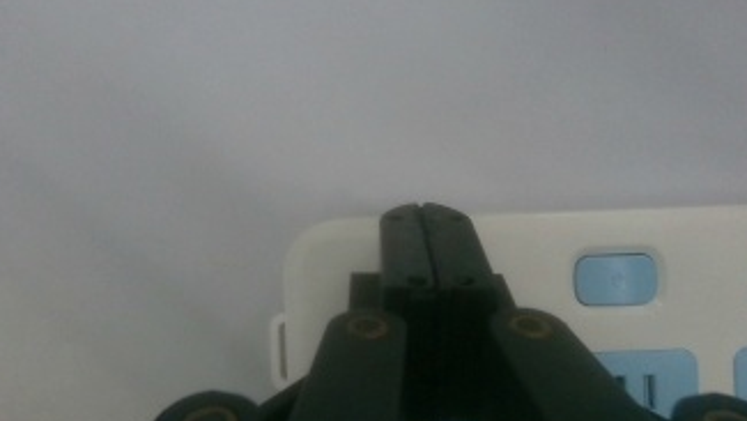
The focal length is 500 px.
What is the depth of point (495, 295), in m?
0.080
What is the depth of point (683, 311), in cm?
11.1
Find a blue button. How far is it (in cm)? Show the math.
Pixel: (614, 277)
Edges: (575, 279), (656, 279)
Span in the image = 656 - 575 = 81 px
Real span ~ 1.8 cm
Depth = focal length * real span / span in the image = 500 * 1.8 / 81 = 11.1 cm
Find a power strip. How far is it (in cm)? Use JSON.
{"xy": [706, 295], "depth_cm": 11.1}
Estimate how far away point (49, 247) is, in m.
0.144
